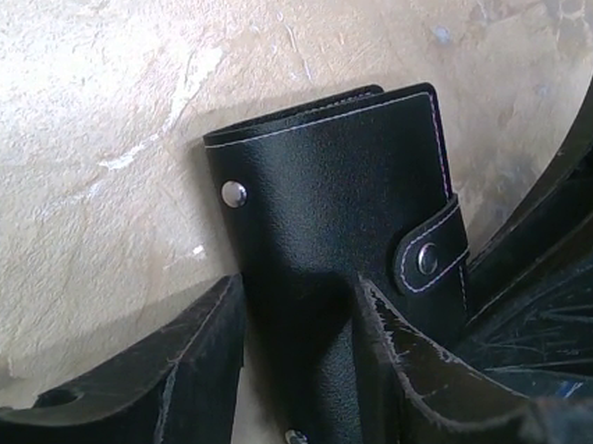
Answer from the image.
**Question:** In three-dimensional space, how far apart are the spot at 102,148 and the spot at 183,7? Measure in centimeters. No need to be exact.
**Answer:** 4 cm

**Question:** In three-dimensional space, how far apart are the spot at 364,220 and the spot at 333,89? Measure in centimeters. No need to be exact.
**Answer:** 5 cm

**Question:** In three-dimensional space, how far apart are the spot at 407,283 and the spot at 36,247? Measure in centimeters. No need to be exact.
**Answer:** 10 cm

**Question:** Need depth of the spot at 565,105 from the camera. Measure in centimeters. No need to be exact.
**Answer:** 25 cm

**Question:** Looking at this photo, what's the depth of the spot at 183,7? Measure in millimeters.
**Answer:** 141 mm

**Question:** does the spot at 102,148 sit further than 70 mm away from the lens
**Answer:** yep

